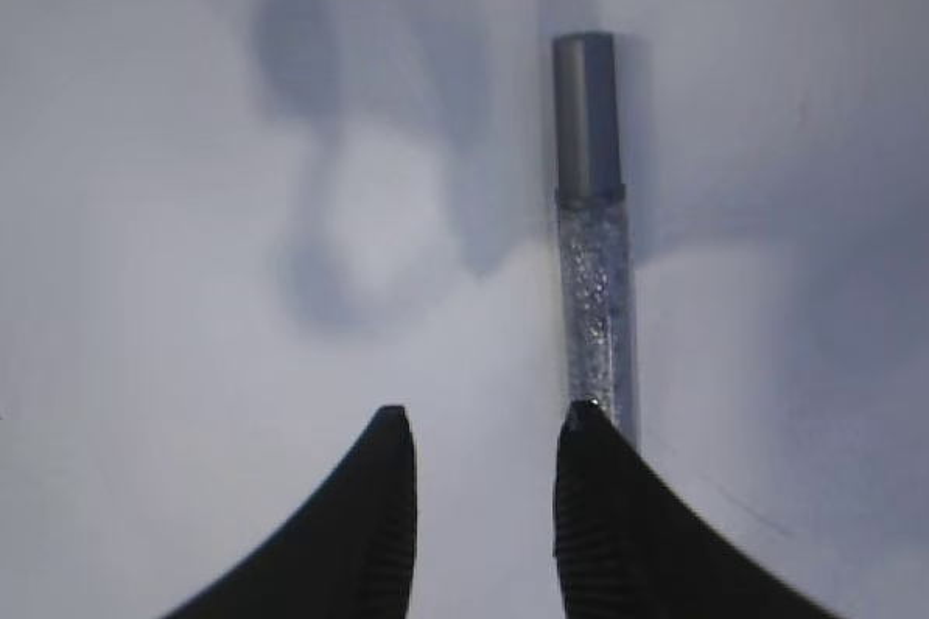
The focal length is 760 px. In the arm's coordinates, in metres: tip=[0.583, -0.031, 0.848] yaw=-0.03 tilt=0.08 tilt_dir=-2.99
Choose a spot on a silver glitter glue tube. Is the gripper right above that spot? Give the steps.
Silver glitter glue tube: pixel (595, 252)
Going straight down, the gripper lands at: (496, 278)
Gap right in the image ~ 0.021 m
Gap up in the image ~ 0.012 m
Image right, in the arm's axes = (cos(yaw), sin(yaw)) = (cos(-0.03), sin(-0.03)) = (1.000, -0.030)
Image up, in the arm's axes = (-sin(yaw), cos(yaw)) = (0.030, 1.000)
Move = gap right * image right + gap up * image up = 0.021 * (1.000, -0.030) + 0.012 * (0.030, 1.000) = (0.021, 0.011) m
New position = tip + move = (0.583, -0.031) + (0.021, 0.011) = (0.604, -0.020) m
Length of the move = sqrt(0.021**2 + 0.011**2) = 0.024 m
Lined up (within 0.02 m)? 0.024 >= 0.02, so no
